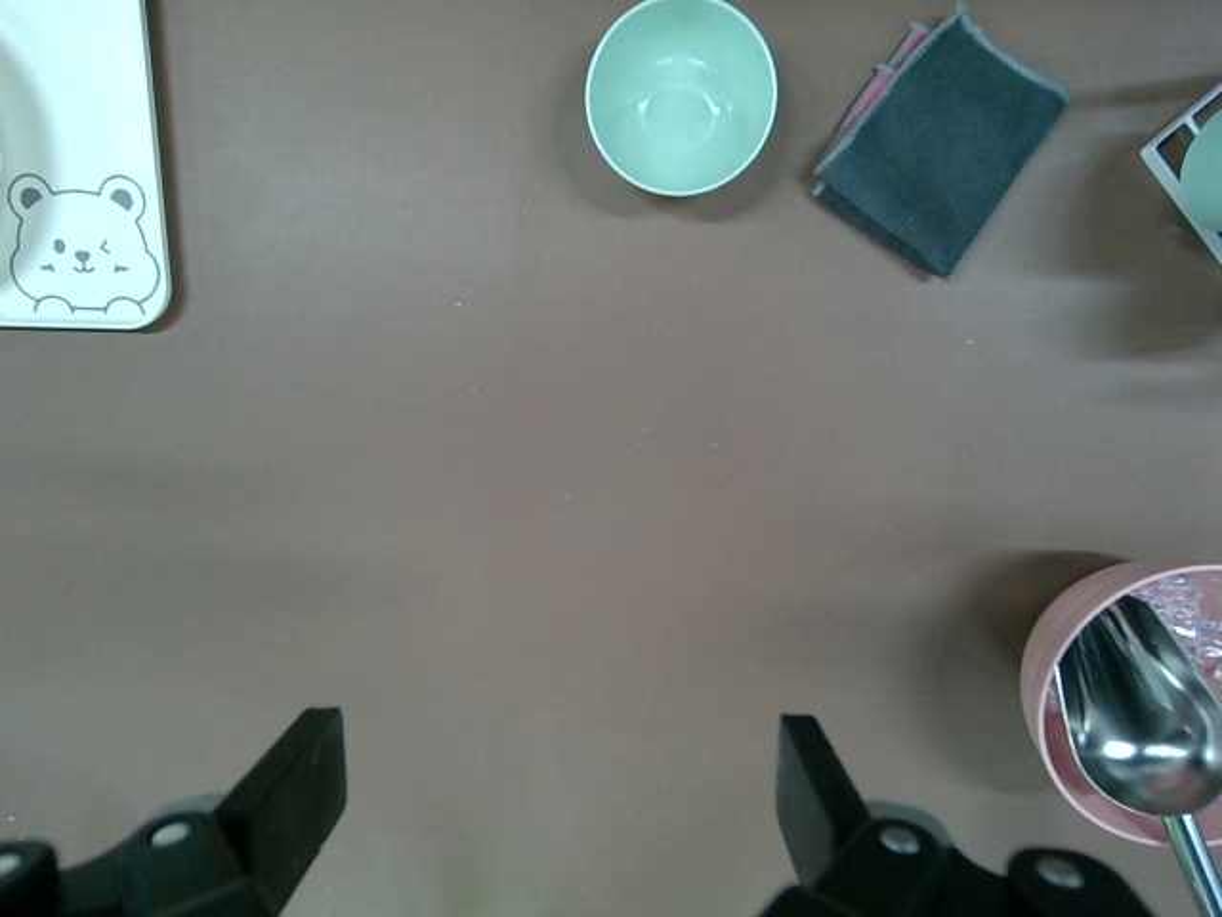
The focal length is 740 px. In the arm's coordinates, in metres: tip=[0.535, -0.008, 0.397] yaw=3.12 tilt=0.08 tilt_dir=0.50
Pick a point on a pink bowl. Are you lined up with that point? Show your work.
Pink bowl: at (1093, 593)
Spot straight below the gripper: (631, 459)
Error right in the image: about 0.302 m
Error up in the image: about -0.078 m
Image right, in the arm's axes = (cos(yaw), sin(yaw)) = (cos(3.12), sin(3.12)) = (-1.000, 0.022)
Image up, in the arm's axes = (-sin(yaw), cos(yaw)) = (-0.022, -1.000)
Move = error right * image right + error up * image up = 0.302 * (-1.000, 0.022) + (-0.078) * (-0.022, -1.000) = (-0.300, 0.085) m
New position = tip + move = (0.535, -0.008) + (-0.300, 0.085) = (0.235, 0.077) m
Distance to move = sqrt((-0.300)^2 + 0.085^2) = 0.312 m
Lined up (within 0.02 m)? 0.312 >= 0.02, so no
